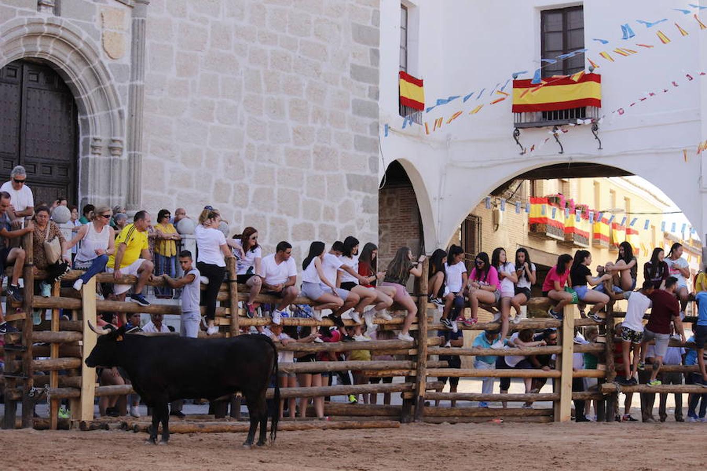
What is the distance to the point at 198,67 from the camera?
16.7 meters

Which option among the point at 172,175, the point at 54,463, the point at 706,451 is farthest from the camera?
the point at 172,175

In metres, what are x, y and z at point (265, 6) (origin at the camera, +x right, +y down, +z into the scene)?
(-1.31, -3.43, 17.62)

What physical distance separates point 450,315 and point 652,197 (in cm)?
2838

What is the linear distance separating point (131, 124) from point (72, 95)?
890 mm

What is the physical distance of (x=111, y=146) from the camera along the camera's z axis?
51.9ft

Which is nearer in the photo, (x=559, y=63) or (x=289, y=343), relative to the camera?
(x=289, y=343)

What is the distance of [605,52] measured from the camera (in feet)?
80.2

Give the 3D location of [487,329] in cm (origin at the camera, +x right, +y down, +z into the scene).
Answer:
(165, 116, 1451)

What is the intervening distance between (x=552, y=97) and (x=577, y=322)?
34.2 feet

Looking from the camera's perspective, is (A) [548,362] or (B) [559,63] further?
(B) [559,63]

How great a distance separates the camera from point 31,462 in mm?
8695

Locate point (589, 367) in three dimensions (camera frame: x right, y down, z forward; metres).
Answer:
(3.10, 1.73, 15.47)

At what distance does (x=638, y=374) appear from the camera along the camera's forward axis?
50.6 feet

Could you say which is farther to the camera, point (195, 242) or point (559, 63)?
point (559, 63)

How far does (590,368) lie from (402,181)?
11.8 metres

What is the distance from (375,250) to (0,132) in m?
5.08

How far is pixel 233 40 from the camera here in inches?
676

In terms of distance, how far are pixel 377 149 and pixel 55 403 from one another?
30.1 feet

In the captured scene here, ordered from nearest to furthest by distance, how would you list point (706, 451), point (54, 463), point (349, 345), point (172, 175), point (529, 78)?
point (54, 463) → point (706, 451) → point (349, 345) → point (172, 175) → point (529, 78)

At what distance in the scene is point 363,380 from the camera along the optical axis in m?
14.3

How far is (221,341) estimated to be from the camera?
34.4 ft

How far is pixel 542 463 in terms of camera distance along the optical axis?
10000 mm
